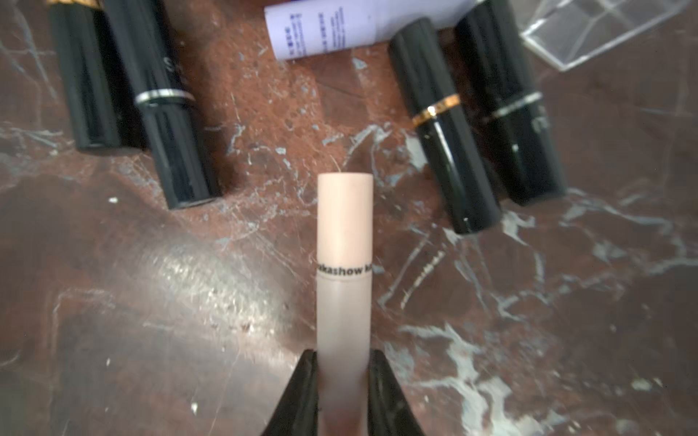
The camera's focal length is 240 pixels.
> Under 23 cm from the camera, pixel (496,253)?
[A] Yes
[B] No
A
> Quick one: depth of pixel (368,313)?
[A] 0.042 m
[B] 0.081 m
B
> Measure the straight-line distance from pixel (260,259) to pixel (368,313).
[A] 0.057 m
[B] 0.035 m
A
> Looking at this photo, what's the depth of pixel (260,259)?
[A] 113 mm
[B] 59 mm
A
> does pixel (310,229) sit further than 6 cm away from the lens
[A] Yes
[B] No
A
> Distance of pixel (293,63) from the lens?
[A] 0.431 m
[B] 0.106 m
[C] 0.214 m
B
